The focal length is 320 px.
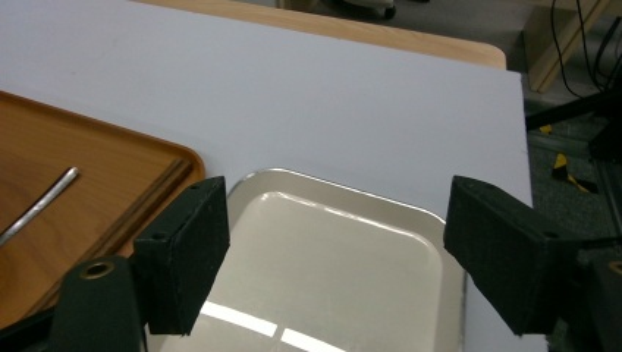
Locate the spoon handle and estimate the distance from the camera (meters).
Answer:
(40, 206), 0.218 meters

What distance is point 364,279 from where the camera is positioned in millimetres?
188

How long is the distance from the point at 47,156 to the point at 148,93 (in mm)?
101

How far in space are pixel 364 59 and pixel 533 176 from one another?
3.134 feet

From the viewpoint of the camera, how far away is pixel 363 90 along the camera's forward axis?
309 millimetres

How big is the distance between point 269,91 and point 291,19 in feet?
0.65

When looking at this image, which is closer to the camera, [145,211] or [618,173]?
[145,211]

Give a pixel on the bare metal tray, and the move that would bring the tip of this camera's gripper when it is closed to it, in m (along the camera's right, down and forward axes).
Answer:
(330, 294), offset (0.003, 0.062, 0.071)

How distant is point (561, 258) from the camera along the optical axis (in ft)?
0.21

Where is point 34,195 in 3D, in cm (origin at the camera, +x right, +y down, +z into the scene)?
(-19.5, 1.4, 22.4)

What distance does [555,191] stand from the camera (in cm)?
98.1

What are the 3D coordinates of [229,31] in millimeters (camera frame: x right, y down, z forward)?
(-98, -176, 387)

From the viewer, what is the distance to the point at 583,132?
1.15 meters

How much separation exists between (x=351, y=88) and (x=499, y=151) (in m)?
0.14

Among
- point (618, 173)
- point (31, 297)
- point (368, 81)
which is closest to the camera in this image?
point (31, 297)

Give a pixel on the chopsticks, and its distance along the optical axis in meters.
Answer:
(147, 201), 0.216 meters

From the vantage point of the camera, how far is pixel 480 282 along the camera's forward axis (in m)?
0.08

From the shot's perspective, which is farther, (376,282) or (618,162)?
(618,162)

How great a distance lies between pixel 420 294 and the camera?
183 millimetres

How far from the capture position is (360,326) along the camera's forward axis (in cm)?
17.2
